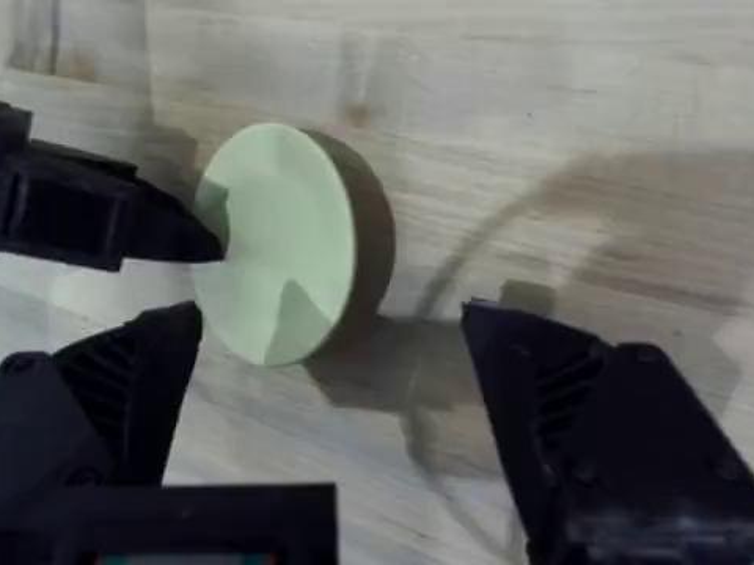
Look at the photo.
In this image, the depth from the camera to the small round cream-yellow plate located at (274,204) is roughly 277 mm.
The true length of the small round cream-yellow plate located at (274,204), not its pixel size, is 116 mm.
